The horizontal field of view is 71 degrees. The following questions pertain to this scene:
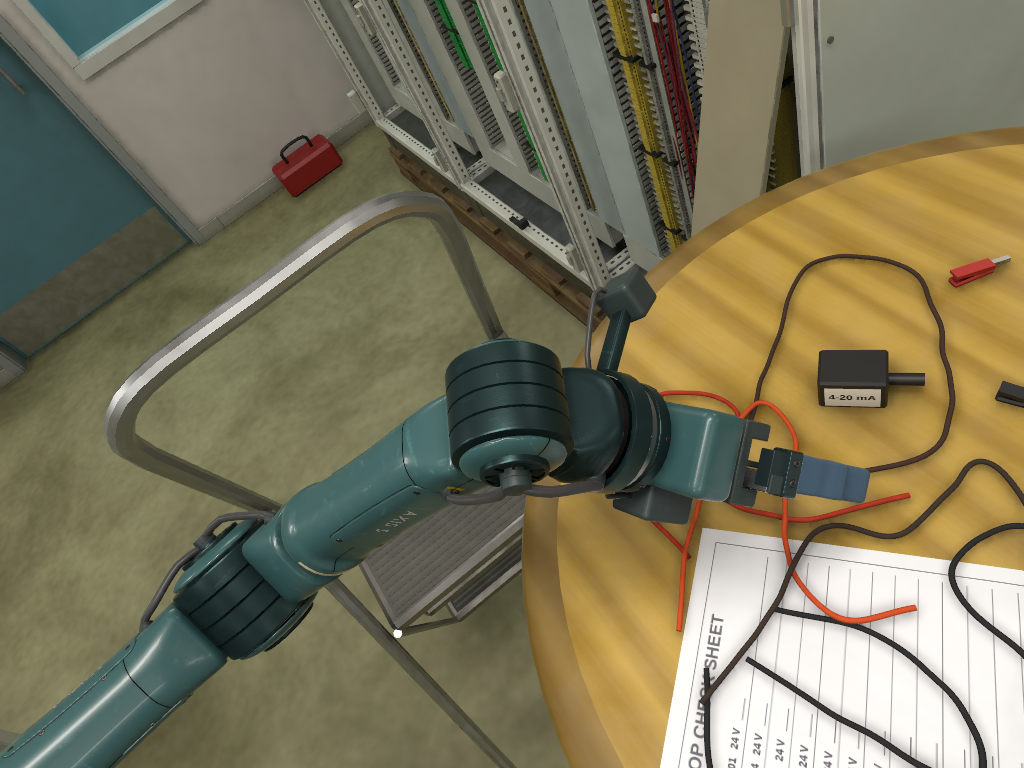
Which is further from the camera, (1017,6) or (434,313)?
(434,313)

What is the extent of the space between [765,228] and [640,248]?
43.89 inches

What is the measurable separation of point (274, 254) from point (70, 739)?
2947 millimetres

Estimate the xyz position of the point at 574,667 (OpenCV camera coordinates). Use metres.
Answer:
(0.047, 0.212, 0.535)

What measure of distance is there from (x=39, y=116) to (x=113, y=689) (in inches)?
127.88

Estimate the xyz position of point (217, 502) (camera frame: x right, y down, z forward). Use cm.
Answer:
(-98.7, 39.7, 239.6)

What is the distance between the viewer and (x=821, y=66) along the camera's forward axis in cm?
78.9

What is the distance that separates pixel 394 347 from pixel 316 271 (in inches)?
27.62

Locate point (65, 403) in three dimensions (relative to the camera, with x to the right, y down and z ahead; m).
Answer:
(-1.932, 0.084, 3.095)

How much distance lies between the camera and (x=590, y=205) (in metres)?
1.956

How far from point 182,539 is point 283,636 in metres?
2.067

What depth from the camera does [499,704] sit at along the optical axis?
1664 mm

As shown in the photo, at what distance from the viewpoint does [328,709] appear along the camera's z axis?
5.941 ft

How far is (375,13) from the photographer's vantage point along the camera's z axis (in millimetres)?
2022

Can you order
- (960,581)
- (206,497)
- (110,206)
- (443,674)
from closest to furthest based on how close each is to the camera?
(960,581) < (443,674) < (206,497) < (110,206)

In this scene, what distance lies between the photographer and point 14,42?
2.711 metres

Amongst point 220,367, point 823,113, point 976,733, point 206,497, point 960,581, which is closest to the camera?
point 976,733

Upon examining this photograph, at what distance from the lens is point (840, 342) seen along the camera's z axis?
24.28 inches

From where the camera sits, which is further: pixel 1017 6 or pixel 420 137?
pixel 420 137

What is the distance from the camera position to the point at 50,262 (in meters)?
3.259

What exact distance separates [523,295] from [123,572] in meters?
1.617

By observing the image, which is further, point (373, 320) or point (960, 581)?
point (373, 320)

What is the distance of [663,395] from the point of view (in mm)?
647
